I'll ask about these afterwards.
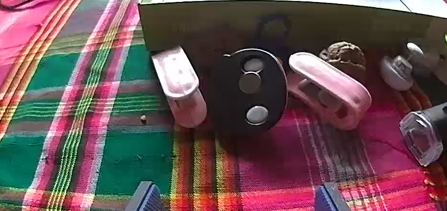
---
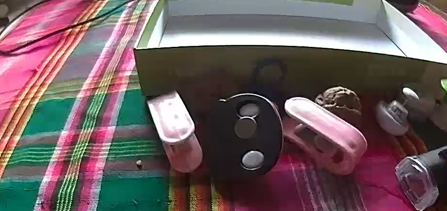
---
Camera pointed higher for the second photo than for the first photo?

yes

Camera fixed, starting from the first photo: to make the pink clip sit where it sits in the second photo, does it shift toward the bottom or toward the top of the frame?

toward the bottom

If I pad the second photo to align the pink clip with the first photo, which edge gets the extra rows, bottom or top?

bottom

